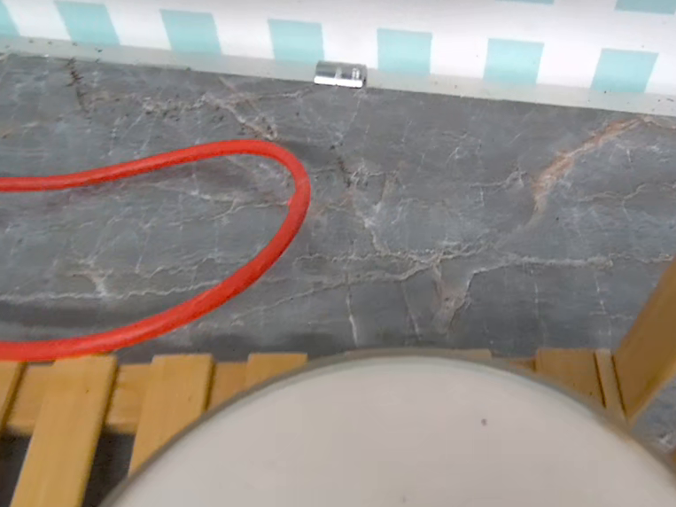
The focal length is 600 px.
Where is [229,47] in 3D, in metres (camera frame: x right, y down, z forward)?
(-0.060, -0.110, 0.364)

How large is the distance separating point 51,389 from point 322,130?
157 mm

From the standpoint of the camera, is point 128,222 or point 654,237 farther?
point 128,222

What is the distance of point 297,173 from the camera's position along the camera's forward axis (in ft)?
0.78

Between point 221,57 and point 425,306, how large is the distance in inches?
8.15

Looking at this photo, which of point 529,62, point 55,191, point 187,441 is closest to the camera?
point 187,441

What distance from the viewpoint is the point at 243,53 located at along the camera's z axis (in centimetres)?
36.5

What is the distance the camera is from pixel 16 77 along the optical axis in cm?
32.5

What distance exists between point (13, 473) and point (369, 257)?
141 millimetres

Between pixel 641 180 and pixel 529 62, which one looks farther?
pixel 529 62

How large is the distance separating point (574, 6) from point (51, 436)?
29.7 cm

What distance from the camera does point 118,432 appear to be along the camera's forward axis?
0.658ft

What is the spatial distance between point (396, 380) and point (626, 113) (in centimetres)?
26.2

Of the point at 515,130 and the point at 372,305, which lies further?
the point at 515,130

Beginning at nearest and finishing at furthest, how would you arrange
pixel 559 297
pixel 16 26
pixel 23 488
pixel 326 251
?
pixel 23 488 < pixel 559 297 < pixel 326 251 < pixel 16 26

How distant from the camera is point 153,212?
0.27 meters

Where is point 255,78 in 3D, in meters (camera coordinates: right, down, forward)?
(-0.039, -0.082, 0.317)

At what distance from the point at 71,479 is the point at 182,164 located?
14.3 centimetres

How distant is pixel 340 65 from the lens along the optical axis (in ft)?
1.06

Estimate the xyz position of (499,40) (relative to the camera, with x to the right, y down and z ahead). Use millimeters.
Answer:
(91, -109, 329)

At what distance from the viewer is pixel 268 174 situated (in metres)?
0.28

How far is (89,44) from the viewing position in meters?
0.37

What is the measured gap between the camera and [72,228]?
26.6cm
